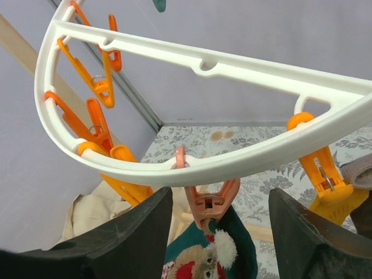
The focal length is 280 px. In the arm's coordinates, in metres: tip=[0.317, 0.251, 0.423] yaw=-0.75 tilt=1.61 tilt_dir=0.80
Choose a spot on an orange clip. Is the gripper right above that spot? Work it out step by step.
Orange clip: at (207, 202)
Going straight down, the gripper lands at: (219, 194)
Offset right in the image ≈ -0.012 m
Offset up in the image ≈ 0.004 m
Image right, in the arm's axes = (cos(yaw), sin(yaw)) = (cos(-0.75), sin(-0.75)) = (0.732, -0.682)
Image up, in the arm's axes = (-sin(yaw), cos(yaw)) = (0.682, 0.732)
Move = offset right × image right + offset up × image up = -0.012 × (0.732, -0.682) + 0.004 × (0.682, 0.732) = (-0.006, 0.011) m
Target = tip + move = (0.317, 0.251) + (-0.006, 0.011) = (0.311, 0.262) m
Distance to move = √((-0.006)² + 0.011²) = 0.013 m
Lined up (within 0.02 m)? 0.013 < 0.02, so yes
